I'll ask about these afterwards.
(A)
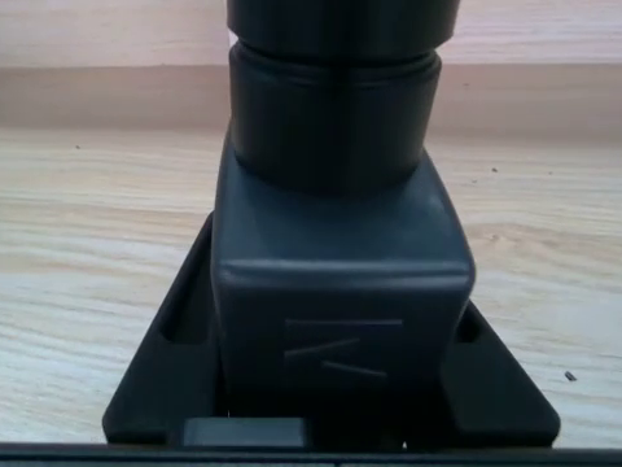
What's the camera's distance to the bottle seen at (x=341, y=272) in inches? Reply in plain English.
Roughly 2.3 inches from the viewpoint.
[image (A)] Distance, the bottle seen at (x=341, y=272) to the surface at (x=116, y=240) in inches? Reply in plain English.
7.1 inches
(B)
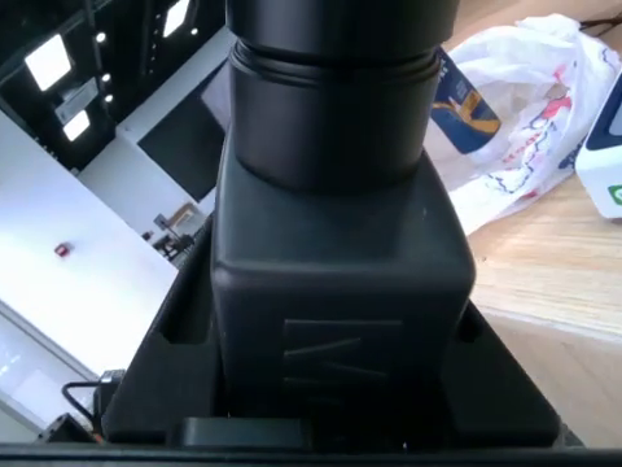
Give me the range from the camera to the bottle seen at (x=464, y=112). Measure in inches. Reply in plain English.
Roughly 19.8 inches from the viewpoint.
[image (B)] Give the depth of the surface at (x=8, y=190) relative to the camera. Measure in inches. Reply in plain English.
Roughly 121.7 inches from the viewpoint.
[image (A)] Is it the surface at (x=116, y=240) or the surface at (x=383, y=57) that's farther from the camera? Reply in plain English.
The surface at (x=116, y=240) is the farther one.
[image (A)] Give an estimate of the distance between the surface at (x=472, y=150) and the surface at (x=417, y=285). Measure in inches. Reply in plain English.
8.5 inches
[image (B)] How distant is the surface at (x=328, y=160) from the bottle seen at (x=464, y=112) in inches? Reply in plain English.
My estimate is 19.2 inches.
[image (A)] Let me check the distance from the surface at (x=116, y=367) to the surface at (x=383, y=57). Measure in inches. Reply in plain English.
Close to 5.8 inches.
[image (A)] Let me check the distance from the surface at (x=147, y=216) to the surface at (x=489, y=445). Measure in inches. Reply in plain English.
Looks like 7.7 inches.
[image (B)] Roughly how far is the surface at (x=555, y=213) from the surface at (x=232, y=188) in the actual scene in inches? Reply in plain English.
I get 15.4 inches.
